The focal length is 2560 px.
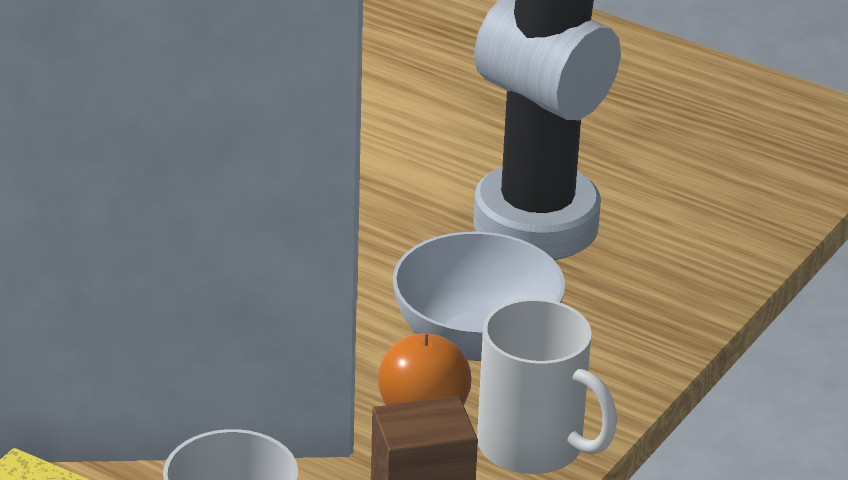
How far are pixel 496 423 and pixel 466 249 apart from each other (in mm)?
213

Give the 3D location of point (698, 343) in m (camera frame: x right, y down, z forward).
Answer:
(0.212, 0.080, 1.977)

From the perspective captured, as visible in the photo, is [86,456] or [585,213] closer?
[86,456]

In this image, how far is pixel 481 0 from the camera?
7.901 ft

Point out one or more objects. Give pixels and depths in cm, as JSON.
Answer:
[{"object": "bowl", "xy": [470, 283], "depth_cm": 200.5}]

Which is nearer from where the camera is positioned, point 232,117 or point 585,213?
point 232,117

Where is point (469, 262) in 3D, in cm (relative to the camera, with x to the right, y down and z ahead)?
(3.6, 1.8, 200.4)

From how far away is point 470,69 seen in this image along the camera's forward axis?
7.559 ft

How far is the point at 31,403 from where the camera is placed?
1.80 m

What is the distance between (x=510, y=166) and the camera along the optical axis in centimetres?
204.6

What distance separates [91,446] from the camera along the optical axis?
6.005 feet

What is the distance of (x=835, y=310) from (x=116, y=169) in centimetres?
197.7

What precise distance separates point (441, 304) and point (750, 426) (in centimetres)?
138.0

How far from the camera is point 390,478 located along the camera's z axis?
175.7 centimetres

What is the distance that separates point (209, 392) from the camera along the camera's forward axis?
180.9 centimetres

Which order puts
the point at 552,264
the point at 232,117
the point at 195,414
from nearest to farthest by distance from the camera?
the point at 232,117 < the point at 195,414 < the point at 552,264

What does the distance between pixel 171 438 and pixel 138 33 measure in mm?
335

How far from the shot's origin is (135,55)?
64.90 inches
